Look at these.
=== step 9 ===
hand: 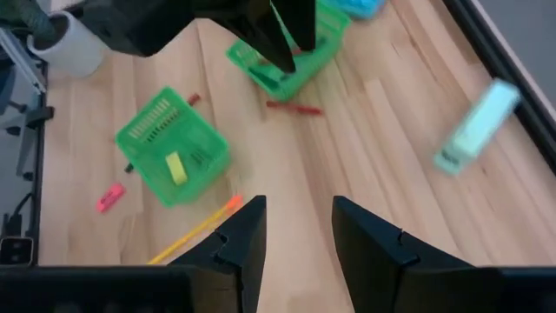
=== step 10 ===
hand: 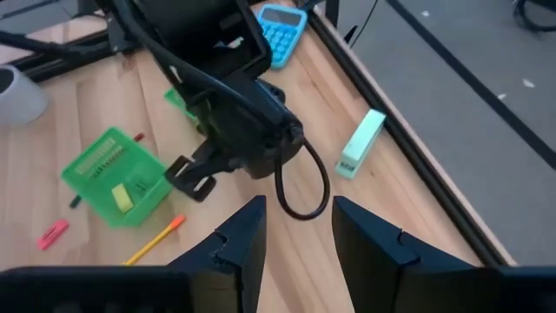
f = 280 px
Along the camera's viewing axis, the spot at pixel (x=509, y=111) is 56 in out.
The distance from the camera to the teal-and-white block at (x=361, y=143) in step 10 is 17 in.
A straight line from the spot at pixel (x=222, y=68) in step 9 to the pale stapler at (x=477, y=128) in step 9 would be 15 in long.
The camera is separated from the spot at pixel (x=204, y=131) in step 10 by 12 in.
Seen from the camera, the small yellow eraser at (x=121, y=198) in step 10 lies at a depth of 18 in.
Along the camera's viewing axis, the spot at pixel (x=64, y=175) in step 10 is 18 in out.
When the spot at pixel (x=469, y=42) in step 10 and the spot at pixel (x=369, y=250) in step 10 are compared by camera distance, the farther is the spot at pixel (x=469, y=42) in step 10.
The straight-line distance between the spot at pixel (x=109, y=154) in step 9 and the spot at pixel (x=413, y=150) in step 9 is 19 in.
